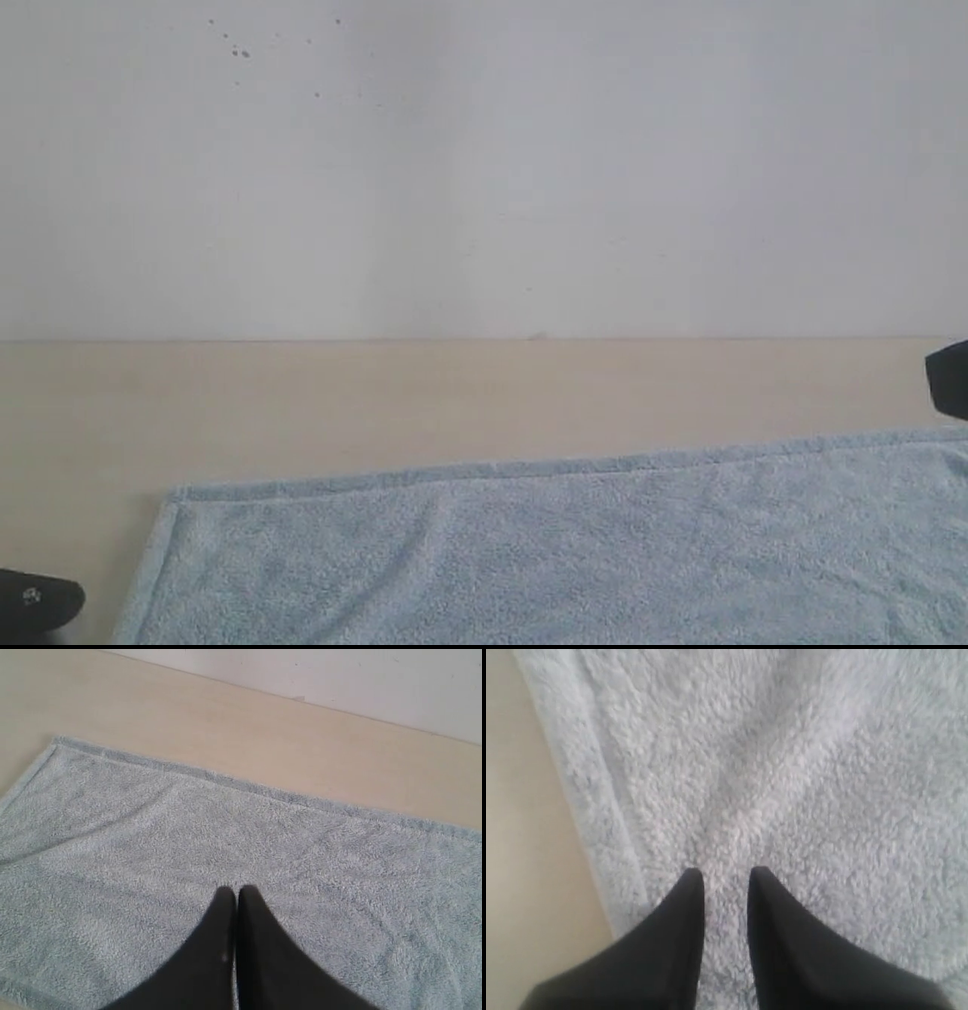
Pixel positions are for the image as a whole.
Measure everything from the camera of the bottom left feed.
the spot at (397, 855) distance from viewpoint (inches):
18.3
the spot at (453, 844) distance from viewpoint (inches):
18.5
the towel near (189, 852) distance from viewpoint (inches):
18.5
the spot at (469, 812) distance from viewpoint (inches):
19.7
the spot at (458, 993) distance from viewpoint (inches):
14.5
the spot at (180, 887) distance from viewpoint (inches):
17.3
